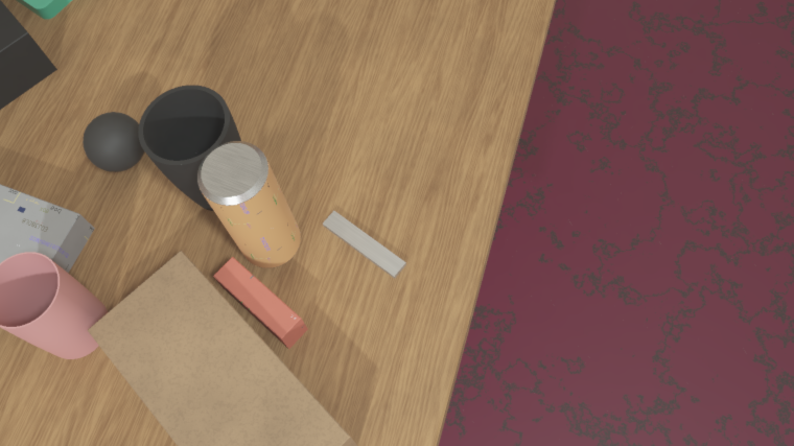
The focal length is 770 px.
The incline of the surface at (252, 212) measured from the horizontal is 90 degrees.
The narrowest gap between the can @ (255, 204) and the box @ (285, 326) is 0.9 cm.
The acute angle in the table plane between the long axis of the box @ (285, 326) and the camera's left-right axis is 42 degrees.
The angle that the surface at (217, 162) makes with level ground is 0 degrees.
